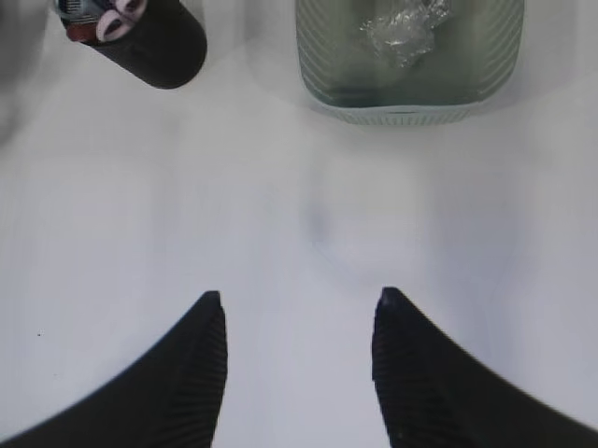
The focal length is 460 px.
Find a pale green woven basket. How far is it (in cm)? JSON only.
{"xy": [472, 63], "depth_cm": 38.9}
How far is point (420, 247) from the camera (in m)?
0.390
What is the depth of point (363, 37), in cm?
41.0
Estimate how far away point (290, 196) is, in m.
0.419
